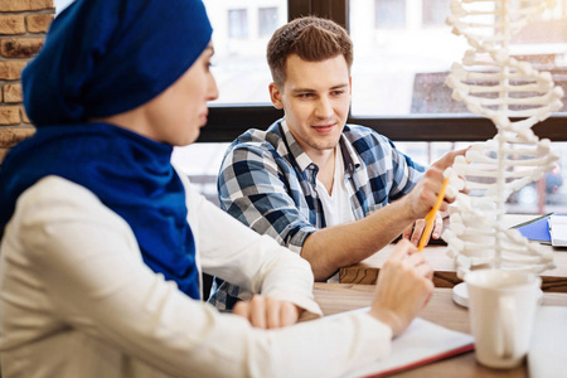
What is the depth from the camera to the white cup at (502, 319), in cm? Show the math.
Edges: (501, 269), (501, 368)
Actual span parallel to the image plane ≈ 13.3 cm
Span in pixels = 368 − 269 = 99 px
Focal length ≈ 640 px
Depth = focal length × actual span / span in pixels = 640 × 13.3 / 99 = 86.0 cm
